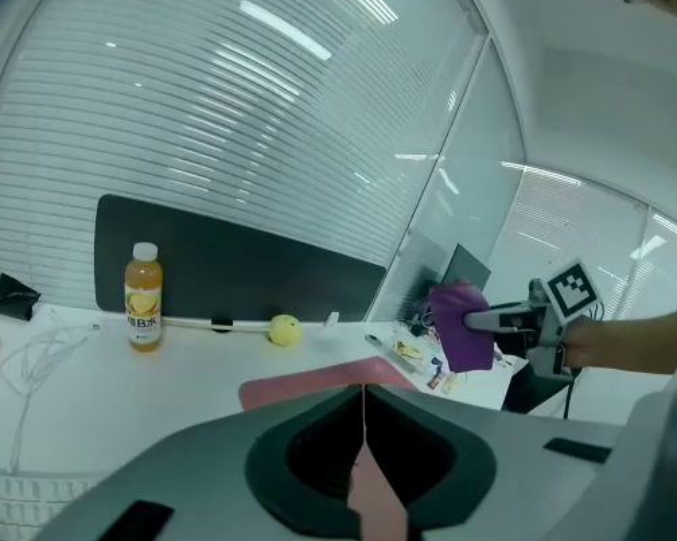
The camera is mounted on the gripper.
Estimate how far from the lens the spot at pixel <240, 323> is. 0.495 metres
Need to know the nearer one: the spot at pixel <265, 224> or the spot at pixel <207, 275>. the spot at pixel <207, 275>
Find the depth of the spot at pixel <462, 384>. 0.581 metres
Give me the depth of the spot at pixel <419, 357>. 0.586 metres
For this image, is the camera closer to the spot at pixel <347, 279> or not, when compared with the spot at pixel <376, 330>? yes
